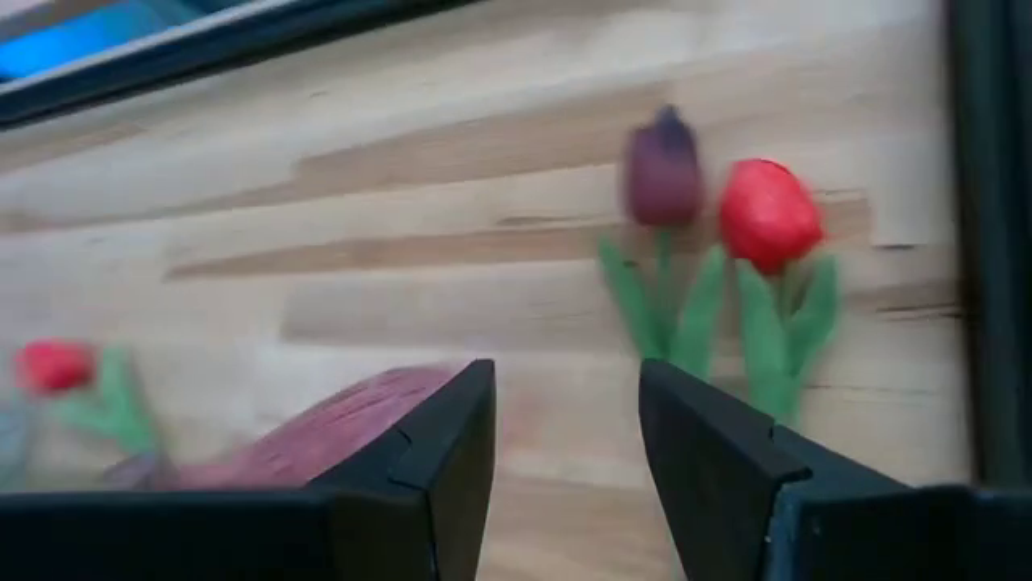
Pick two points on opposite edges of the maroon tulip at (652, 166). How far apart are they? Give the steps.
True span ≈ 2.8 cm
Endpoints: (626, 166), (697, 166)
Span in pixels = 697 - 626 = 71 px
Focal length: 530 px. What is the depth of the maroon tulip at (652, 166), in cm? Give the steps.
Distance = focal length · true span / span in pixels = 530 · 2.8 / 71 = 20.9 cm
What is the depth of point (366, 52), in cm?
30.8
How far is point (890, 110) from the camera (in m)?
0.20
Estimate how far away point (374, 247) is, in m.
0.30
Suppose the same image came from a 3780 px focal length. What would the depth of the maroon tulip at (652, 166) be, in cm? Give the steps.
Distance = focal length · true span / span in pixels = 3780 · 2.8 / 71 = 149.1 cm
